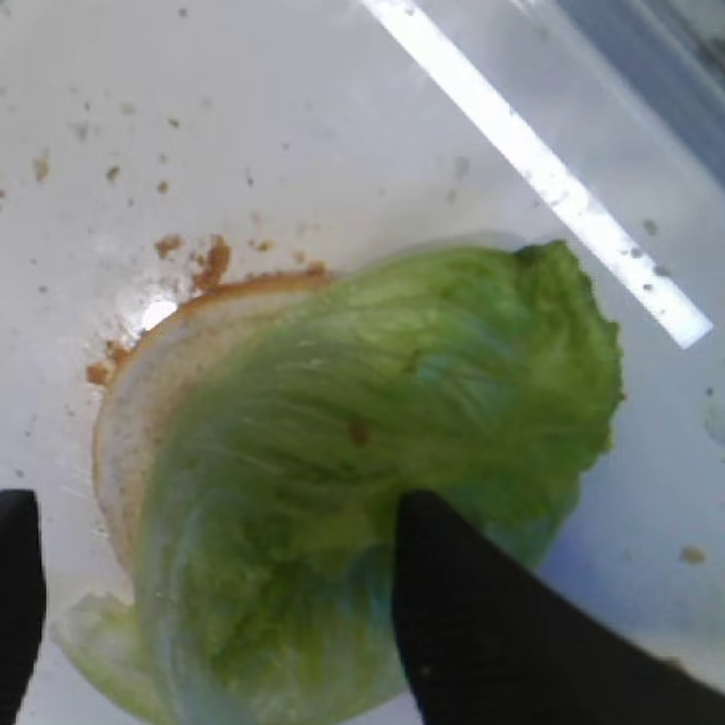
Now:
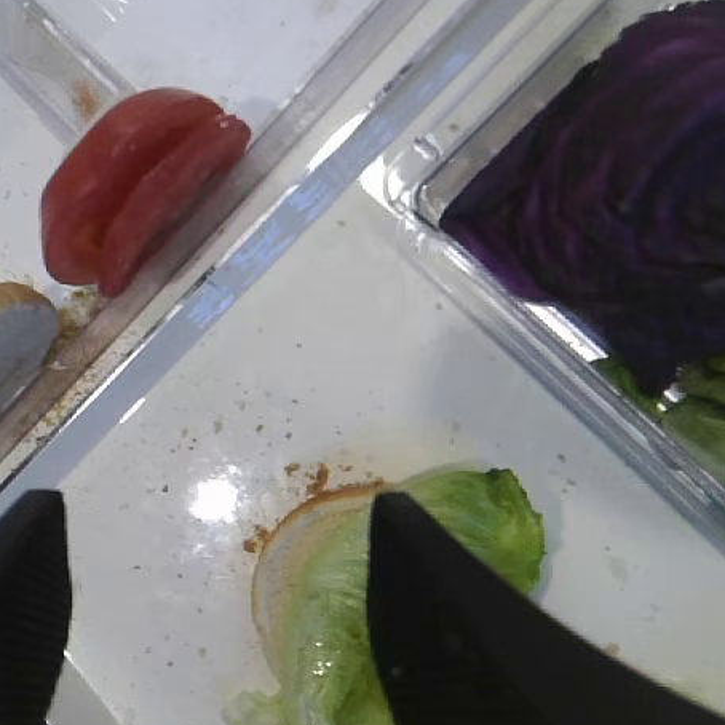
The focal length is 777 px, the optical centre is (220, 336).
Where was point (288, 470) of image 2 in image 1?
[161, 248]
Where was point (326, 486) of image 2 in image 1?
[225, 277]
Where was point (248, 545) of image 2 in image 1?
[94, 373]
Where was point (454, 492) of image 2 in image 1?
[453, 284]
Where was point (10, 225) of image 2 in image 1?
out of view
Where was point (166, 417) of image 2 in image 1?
out of view
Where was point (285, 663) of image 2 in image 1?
[140, 566]
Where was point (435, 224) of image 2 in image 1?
out of view
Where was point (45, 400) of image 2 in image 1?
out of view
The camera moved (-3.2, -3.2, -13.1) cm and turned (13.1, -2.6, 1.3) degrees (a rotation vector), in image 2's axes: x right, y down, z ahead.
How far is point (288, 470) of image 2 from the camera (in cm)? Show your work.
Same point in image 1: (161, 248)
Lens distortion: small
Corrected for the turn = (161, 248) rotated by (-13.1, 2.6, -1.3) degrees = (197, 427)
Parallax in x = 197 - 288 = -91 px
Pixels from centre = 197 - 220 = -23 px
Depth = (focal length * move right - pixels from centre * move ahead) / parallax = (777 * (-3.2) - (-23) * (-13.1)) / (-91) = (-2486.4 - 301.3) / (-91) = -2787.7 / (-91) = 30.6 cm
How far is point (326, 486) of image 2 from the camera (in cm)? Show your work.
Same point in image 1: (225, 277)
Lens distortion: small
Corrected for the turn = (225, 277) rotated by (-13.1, 2.6, -1.3) degrees = (261, 455)
Parallax in x = 261 - 326 = -65 px
Pixels from centre = 261 - 220 = 41 px
Depth = (focal length * move right - pixels from centre * move ahead) / parallax = (777 * (-3.2) - 41 * (-13.1)) / (-65) = (-2486.4 - (-537.1)) / (-65) = -1949.3 / (-65) = 30.0 cm
